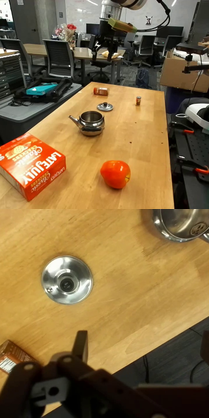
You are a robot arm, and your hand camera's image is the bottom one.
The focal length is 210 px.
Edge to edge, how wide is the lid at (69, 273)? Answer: Roughly 3.7 inches.
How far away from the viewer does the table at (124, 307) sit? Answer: Roughly 18.0 inches.
